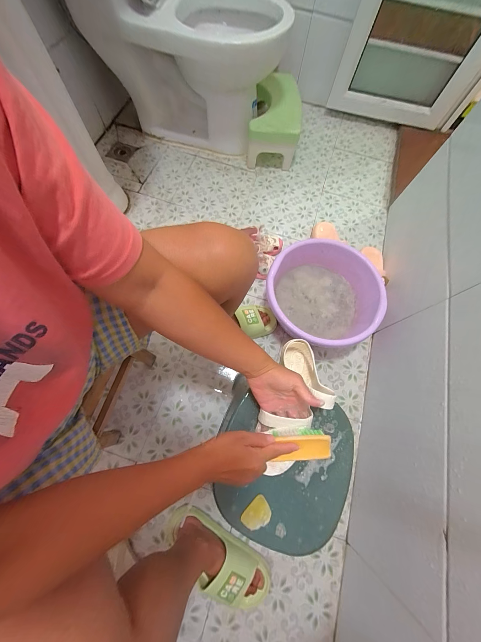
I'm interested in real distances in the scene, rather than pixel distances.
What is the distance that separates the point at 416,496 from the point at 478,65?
162.7cm

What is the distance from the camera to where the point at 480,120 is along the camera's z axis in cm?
93.1

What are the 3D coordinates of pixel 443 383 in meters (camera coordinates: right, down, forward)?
(0.431, 0.133, 0.494)

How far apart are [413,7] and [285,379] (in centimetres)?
140.5

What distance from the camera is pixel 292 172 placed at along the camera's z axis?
1.107 metres

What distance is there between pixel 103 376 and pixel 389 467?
70.3cm

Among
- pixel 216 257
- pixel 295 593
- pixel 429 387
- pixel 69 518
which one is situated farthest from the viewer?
pixel 295 593

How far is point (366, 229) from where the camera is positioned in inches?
38.83

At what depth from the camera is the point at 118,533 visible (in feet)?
0.767

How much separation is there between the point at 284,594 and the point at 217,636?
0.180 metres

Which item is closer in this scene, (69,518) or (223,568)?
(69,518)

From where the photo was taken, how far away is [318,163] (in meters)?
1.120

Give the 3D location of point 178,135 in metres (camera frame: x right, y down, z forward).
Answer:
(-0.313, -0.932, 1.168)

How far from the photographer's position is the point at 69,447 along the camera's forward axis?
34.2 cm

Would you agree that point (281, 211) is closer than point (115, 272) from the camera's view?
No

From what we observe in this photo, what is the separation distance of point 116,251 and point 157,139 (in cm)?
133.8

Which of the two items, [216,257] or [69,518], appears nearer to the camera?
[69,518]

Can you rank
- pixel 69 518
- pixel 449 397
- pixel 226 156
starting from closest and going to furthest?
pixel 69 518 → pixel 449 397 → pixel 226 156

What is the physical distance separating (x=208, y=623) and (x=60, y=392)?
2.399ft

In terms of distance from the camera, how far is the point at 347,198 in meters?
1.049

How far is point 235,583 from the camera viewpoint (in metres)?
0.528

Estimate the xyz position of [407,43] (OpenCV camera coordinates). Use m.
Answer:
(0.651, -1.082, 0.908)

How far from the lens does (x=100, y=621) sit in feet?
0.779
